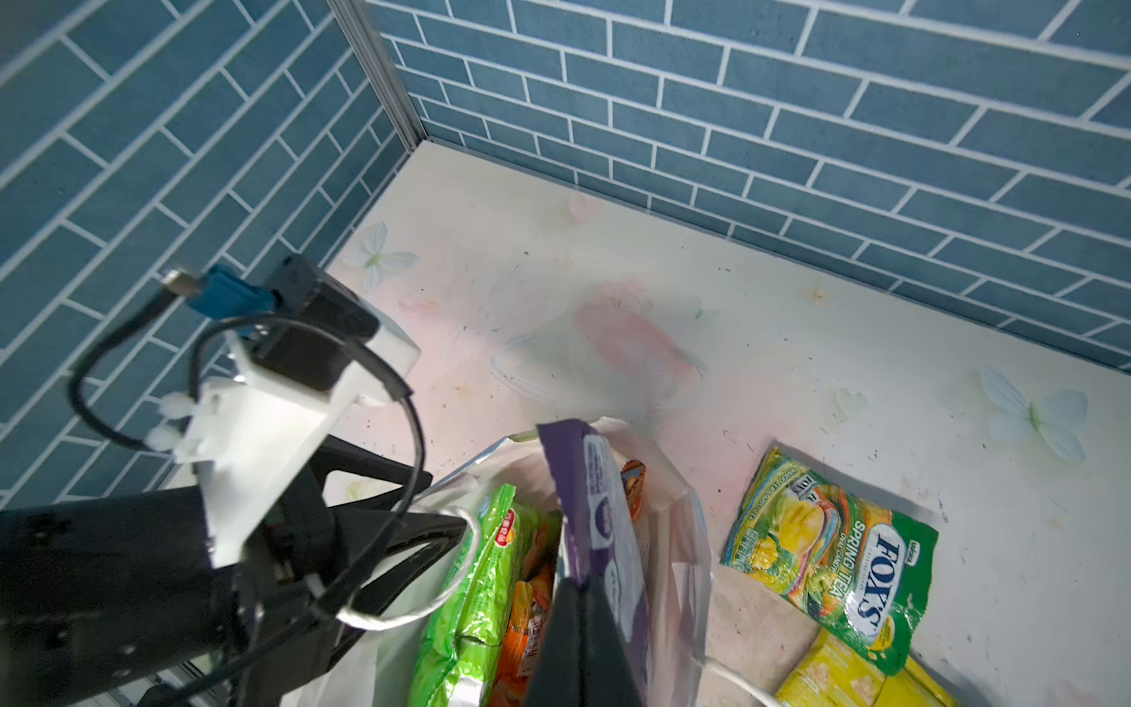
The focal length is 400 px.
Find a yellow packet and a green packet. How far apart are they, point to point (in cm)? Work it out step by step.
Yellow packet: at (834, 679), depth ≈ 35.1 cm
Green packet: at (834, 551), depth ≈ 37.7 cm
Difference in the image plane ≈ 9.6 cm
Depth difference = 37.7 − 35.1 = 2.6 cm
Straight-line distance = √(difference in the image plane² + depth difference²) = √(9.6² + 2.6²) = 9.9 cm
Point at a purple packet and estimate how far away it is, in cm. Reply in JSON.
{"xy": [598, 538], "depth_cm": 9.5}
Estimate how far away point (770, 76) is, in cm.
38.4
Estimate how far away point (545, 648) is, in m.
0.072
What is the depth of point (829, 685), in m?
0.349
